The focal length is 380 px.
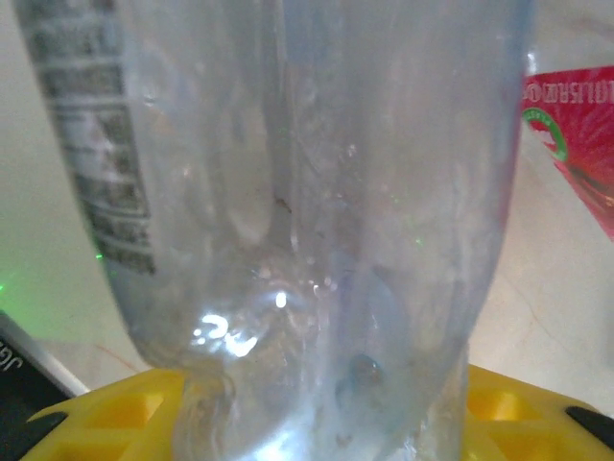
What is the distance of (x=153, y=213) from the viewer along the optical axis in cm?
9.9

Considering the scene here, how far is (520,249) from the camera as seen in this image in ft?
0.33

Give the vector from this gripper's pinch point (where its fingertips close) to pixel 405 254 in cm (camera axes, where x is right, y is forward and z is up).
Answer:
(2.4, 0.6, 2.8)

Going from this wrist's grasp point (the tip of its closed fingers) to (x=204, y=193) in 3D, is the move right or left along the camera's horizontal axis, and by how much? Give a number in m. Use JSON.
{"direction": "left", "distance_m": 0.027}

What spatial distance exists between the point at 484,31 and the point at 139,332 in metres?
0.12

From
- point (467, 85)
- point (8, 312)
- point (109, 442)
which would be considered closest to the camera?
point (109, 442)

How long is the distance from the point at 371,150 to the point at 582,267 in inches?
2.75

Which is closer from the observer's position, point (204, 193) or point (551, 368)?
point (204, 193)

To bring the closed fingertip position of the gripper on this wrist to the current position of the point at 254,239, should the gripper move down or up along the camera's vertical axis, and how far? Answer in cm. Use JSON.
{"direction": "up", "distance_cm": 3.2}

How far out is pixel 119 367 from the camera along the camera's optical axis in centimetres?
11.8

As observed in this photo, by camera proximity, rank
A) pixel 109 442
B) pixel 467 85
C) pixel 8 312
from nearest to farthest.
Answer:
pixel 109 442 → pixel 467 85 → pixel 8 312

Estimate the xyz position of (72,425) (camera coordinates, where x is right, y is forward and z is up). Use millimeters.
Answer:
(-38, 60, -32)

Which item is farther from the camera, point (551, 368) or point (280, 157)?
point (551, 368)

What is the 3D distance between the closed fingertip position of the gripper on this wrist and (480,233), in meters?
0.06

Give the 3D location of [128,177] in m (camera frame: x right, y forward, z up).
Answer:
(-0.046, 0.096, 0.014)

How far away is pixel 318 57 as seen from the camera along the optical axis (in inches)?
3.20

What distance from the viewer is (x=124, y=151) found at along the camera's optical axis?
9.4 centimetres

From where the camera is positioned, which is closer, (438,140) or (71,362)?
(438,140)

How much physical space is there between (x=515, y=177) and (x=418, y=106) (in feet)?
0.10

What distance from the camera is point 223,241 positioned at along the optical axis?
9.7 centimetres

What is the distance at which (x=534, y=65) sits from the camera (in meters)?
0.08

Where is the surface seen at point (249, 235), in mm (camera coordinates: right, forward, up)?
(-14, 94, -1)

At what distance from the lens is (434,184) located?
96 millimetres

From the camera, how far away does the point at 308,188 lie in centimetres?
9.0

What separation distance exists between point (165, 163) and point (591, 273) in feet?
0.39

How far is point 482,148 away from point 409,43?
3.1 cm
